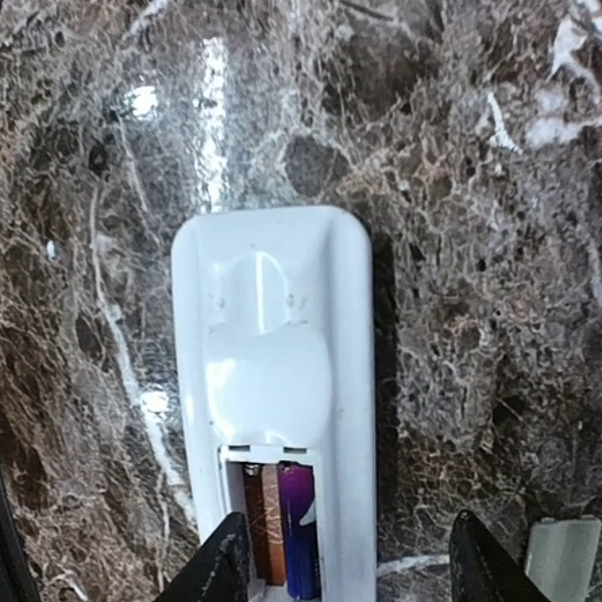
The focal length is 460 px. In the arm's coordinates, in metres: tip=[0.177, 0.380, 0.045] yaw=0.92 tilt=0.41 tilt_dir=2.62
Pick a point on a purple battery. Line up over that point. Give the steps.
Purple battery: pixel (296, 477)
Going straight down, the gripper lands at: (352, 509)
Gap right in the picture ≈ -0.014 m
Gap up in the picture ≈ 0.009 m
Picture right, in the arm's axes = (cos(yaw), sin(yaw)) = (cos(0.92), sin(0.92)) = (0.606, 0.796)
Picture up, in the arm's axes = (-sin(yaw), cos(yaw)) = (-0.796, 0.606)
Move = gap right × picture right + gap up × picture up = -0.014 × (0.606, 0.796) + 0.009 × (-0.796, 0.606) = (-0.016, -0.006) m
Goal = tip + move = (0.177, 0.380) + (-0.016, -0.006) = (0.161, 0.374) m
Length of the move = √((-0.016)² + (-0.006)²) = 0.017 m
Lined up before the move (within 0.02 m)? 0.017 < 0.02, so yes
